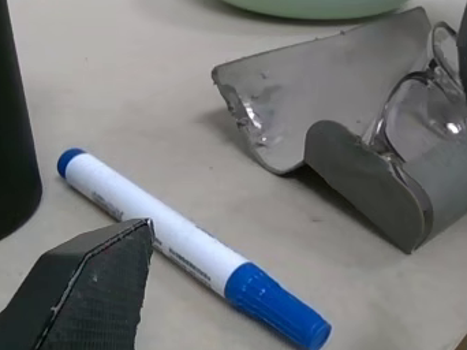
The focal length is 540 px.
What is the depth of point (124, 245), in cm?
9.0
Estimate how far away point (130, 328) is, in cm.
9.3
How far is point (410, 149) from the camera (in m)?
0.223
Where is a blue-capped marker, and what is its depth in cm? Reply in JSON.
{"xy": [223, 270], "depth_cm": 15.4}
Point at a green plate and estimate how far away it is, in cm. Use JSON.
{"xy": [295, 4], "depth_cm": 35.5}
